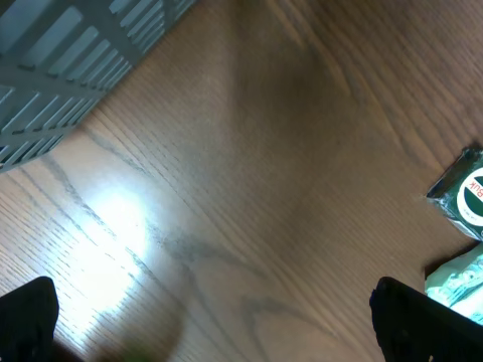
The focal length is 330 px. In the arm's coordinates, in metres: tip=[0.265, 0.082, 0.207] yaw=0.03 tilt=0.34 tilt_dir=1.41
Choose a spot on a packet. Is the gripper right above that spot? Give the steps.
Packet: at (478, 285)
Where the gripper would land: (195, 190)
Gap right in the picture ≈ 0.265 m
Gap up in the picture ≈ -0.085 m
Picture right, in the arm's axes = (cos(yaw), sin(yaw)) = (cos(0.03), sin(0.03)) = (1.000, 0.030)
Picture up, in the arm's axes = (-sin(yaw), cos(yaw)) = (-0.030, 1.000)
Move = gap right · picture right + gap up · picture up = 0.265 · (1.000, 0.030) + (-0.085) · (-0.030, 1.000) = (0.268, -0.077) m
New position = tip + move = (0.265, 0.082) + (0.268, -0.077) = (0.533, 0.005) m
Length of the move = √(0.268² + (-0.077)²) = 0.279 m
Lined up (within 0.02 m)? 0.279 ≥ 0.02, so no
